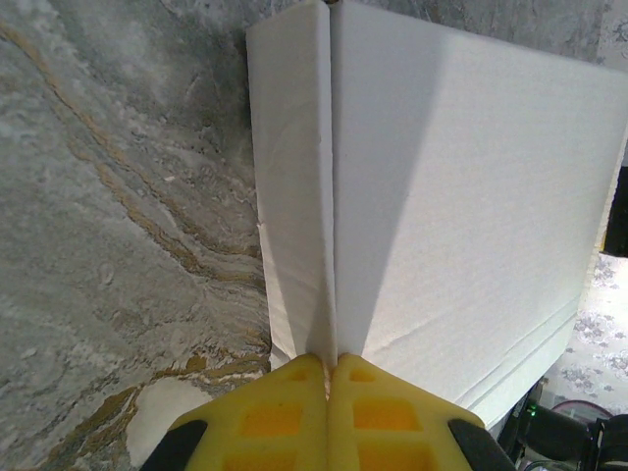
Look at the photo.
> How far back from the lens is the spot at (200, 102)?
About 8.2 centimeters from the camera.
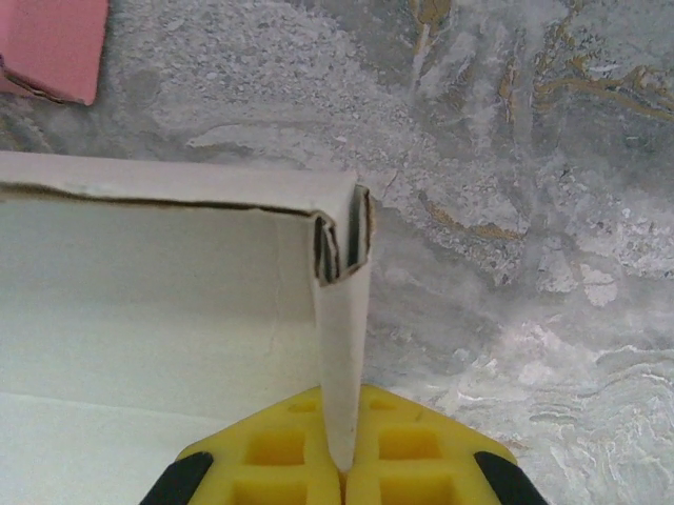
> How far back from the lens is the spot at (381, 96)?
About 14.0 centimeters from the camera.
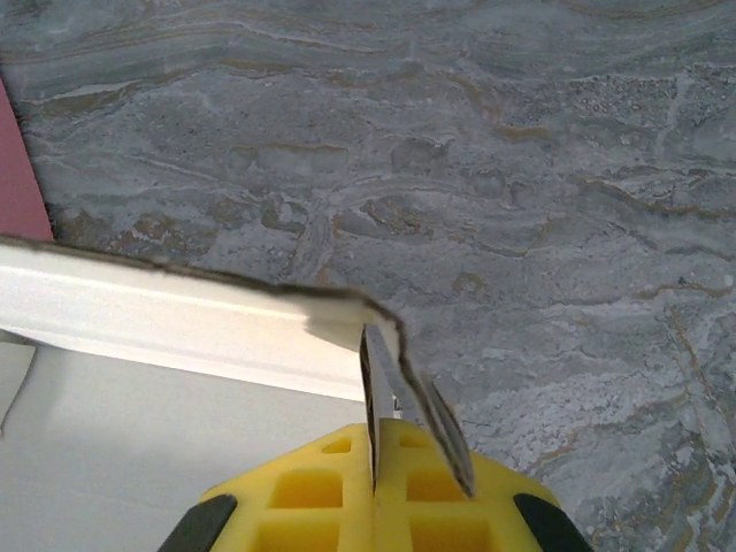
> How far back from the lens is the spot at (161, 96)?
About 27.6 centimeters from the camera.
